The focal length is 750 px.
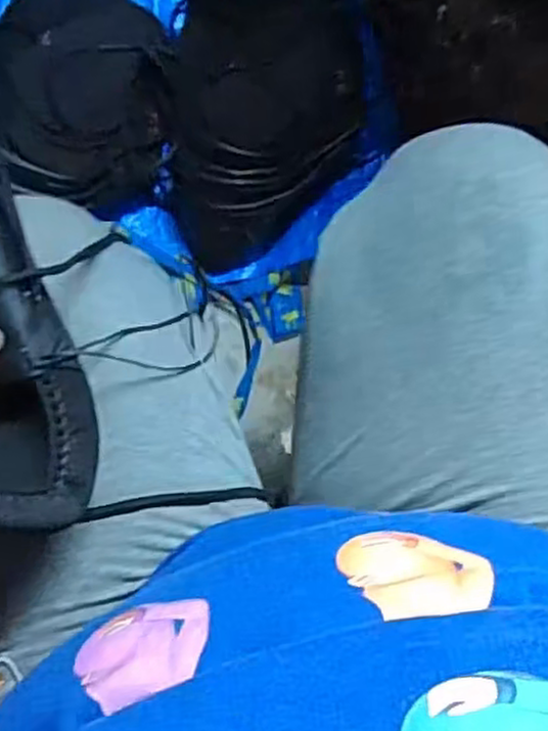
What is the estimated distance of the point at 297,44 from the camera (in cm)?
79.1

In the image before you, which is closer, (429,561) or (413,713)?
(413,713)

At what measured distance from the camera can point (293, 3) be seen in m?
0.78

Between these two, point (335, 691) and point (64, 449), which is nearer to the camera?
point (335, 691)

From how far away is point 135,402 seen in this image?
0.38 metres

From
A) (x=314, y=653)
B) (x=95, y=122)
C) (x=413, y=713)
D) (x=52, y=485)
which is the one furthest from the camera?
(x=95, y=122)

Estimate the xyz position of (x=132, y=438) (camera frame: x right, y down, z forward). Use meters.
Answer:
(-0.071, 0.037, 0.375)

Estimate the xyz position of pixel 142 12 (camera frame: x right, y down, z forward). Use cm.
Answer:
(-13.6, -36.2, 82.2)

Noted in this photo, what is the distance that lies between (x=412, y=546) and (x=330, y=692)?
0.299 feet

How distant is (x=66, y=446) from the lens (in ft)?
1.09

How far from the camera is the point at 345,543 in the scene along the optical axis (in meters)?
0.27

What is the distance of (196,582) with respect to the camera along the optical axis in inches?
10.69

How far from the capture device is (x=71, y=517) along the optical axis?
32.1 cm

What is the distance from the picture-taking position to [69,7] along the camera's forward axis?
2.677ft

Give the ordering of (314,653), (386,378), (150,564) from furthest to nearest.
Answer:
(386,378)
(150,564)
(314,653)

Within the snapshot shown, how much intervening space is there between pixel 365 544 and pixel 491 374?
0.502 ft

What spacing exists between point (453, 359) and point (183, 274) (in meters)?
0.44

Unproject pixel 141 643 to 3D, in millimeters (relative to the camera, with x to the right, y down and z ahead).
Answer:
(-46, 97, 252)

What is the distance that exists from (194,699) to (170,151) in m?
0.67

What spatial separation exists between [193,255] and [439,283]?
16.90 inches

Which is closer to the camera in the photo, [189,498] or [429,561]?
[429,561]

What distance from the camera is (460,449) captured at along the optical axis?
384 millimetres

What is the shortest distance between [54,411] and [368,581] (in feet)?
0.54
